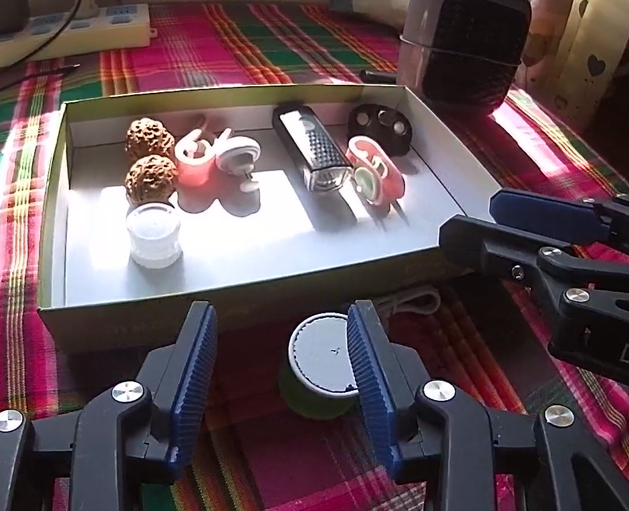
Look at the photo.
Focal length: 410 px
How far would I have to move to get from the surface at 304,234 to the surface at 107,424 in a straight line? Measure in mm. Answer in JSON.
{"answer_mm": 164}
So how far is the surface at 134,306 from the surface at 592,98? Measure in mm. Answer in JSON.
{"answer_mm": 1017}
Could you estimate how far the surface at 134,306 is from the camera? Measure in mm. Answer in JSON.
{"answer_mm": 136}
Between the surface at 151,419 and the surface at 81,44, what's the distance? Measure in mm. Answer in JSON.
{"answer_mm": 378}
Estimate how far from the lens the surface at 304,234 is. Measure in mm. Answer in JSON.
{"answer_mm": 220}
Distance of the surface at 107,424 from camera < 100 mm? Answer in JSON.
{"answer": true}
